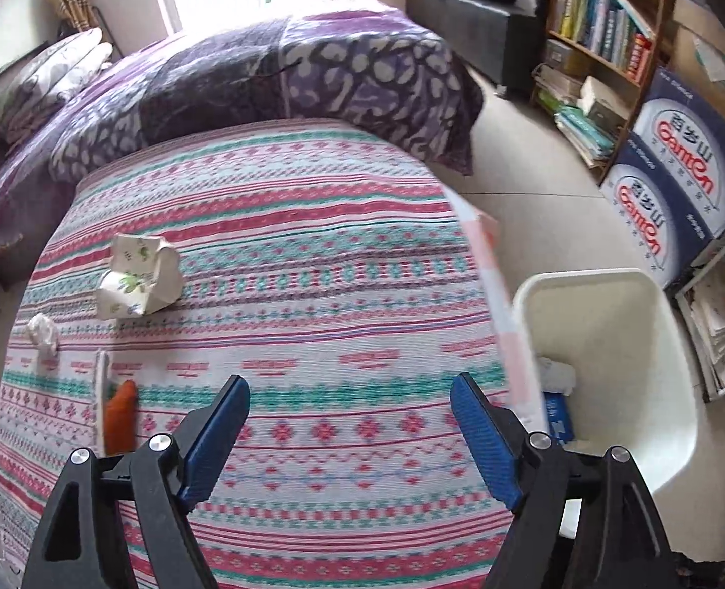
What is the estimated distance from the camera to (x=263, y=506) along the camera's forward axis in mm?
155

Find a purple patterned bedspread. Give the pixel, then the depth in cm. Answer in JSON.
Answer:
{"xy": [266, 83], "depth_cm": 37.0}

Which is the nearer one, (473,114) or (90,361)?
(90,361)

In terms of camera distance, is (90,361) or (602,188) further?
(602,188)

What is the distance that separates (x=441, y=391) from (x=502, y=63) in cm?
117.0

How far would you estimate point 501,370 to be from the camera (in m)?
0.195

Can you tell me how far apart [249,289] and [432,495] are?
0.200m

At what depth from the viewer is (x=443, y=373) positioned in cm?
19.8

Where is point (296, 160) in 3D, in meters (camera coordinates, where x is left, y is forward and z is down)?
(0.071, 0.313, -0.148)

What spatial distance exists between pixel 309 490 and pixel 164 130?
1.765 ft

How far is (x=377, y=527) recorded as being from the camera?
149 millimetres

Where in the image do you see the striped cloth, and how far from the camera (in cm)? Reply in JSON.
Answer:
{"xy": [307, 279], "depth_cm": 23.8}

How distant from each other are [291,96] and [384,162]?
0.206 meters

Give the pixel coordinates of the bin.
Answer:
(658, 329)

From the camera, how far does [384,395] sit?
191mm

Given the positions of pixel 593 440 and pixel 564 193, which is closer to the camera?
pixel 593 440

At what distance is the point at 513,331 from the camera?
0.690 feet

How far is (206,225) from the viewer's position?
0.884 ft

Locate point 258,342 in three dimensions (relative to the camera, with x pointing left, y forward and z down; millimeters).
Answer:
(75, 213, 35)

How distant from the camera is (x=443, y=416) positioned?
18.3 cm
